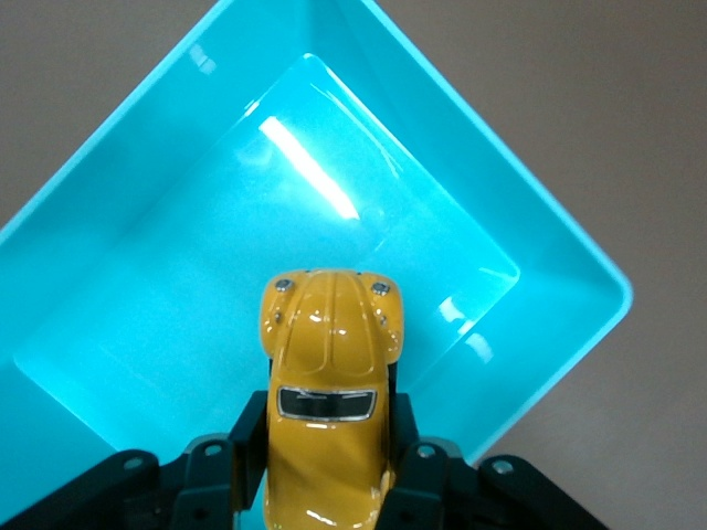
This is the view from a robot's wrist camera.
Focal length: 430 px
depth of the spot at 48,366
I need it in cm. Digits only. 30.1
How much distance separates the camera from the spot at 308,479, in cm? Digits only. 12.9
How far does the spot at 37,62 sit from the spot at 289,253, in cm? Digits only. 20.6
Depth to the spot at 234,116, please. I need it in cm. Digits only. 28.2
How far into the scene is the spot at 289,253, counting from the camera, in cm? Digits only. 30.3
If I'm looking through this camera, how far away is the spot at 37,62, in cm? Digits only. 27.8
